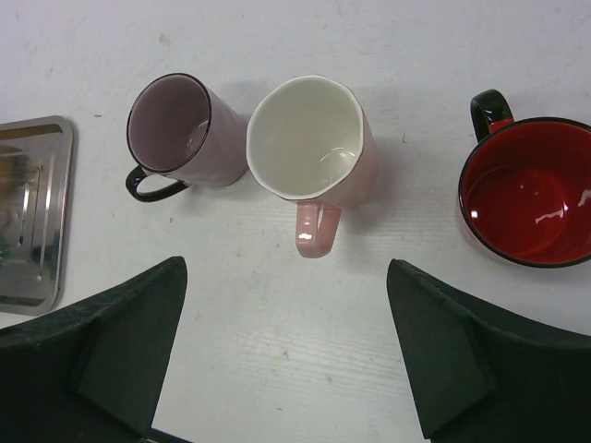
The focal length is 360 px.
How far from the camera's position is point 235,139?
334 millimetres

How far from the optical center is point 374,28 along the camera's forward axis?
344 millimetres

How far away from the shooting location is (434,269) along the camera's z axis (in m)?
0.302

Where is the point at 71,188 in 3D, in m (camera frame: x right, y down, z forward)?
(-0.283, -0.040, 0.460)

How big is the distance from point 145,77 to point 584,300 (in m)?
0.489

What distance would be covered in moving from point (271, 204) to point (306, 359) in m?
0.149

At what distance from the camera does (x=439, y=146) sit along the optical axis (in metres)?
0.311

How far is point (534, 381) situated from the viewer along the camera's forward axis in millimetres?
60

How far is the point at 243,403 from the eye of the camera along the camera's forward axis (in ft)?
1.138

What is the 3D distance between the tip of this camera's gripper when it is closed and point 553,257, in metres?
0.180

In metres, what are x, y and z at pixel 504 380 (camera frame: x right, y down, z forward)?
(0.040, 0.031, 0.069)

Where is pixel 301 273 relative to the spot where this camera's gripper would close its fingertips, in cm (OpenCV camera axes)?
(1.0, 3.1, 19.2)

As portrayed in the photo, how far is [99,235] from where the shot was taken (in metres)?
0.435

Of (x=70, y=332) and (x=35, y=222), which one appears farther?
(x=35, y=222)

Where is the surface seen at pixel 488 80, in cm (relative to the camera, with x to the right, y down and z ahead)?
(16.5, -11.8, 30.4)

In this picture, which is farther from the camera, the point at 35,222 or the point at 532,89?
the point at 35,222

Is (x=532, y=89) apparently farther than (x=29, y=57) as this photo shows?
No

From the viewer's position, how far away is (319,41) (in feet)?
1.191

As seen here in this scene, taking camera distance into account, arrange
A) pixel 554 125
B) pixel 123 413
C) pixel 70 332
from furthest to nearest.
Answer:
pixel 554 125 > pixel 123 413 > pixel 70 332

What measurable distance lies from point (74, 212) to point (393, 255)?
391mm

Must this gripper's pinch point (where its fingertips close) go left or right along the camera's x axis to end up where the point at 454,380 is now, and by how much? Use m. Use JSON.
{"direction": "right", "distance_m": 0.043}

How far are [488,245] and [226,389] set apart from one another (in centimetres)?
27.4

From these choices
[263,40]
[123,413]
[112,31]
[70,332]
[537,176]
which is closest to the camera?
[70,332]

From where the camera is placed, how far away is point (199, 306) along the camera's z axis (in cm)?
37.5

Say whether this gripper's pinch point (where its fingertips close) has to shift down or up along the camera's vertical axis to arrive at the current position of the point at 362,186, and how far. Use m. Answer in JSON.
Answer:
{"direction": "up", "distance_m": 0.045}

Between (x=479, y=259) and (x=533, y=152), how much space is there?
9.0 centimetres

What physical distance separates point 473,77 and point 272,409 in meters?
0.346
